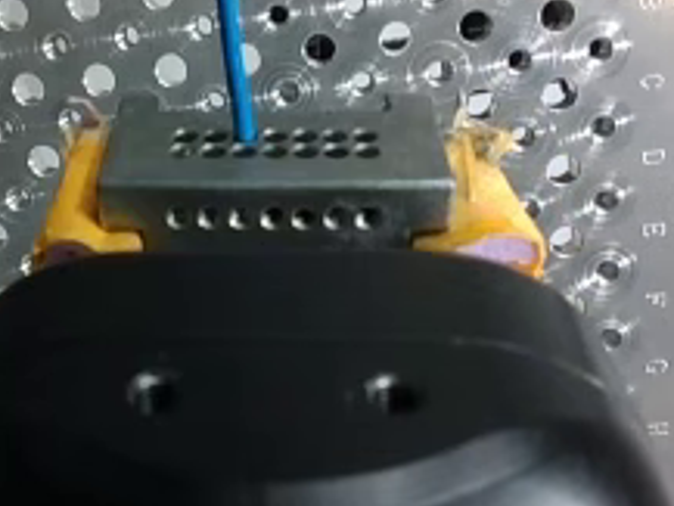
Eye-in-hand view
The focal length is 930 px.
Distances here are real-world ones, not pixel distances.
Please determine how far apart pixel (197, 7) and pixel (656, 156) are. 12.7 centimetres
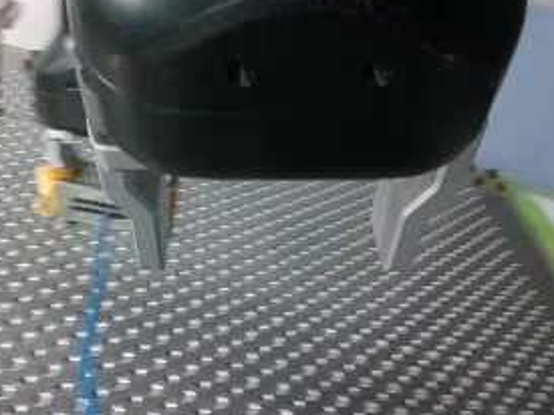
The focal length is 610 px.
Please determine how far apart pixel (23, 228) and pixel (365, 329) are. 26.4 centimetres
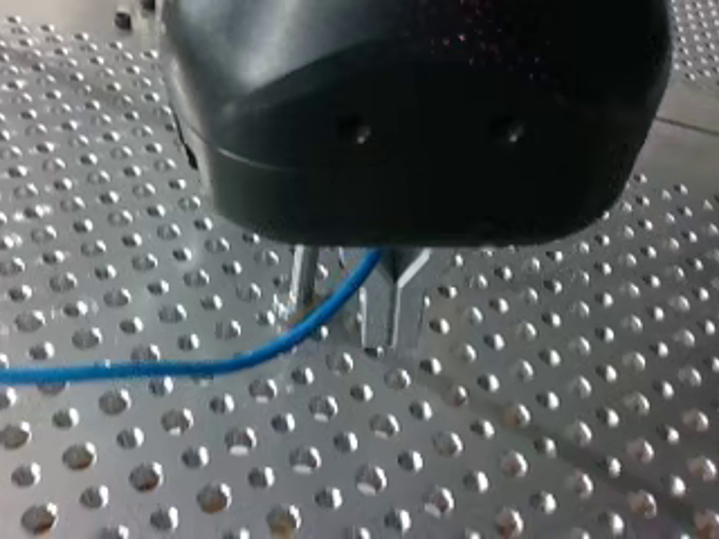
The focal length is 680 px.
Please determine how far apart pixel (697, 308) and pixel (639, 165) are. 10.4 centimetres
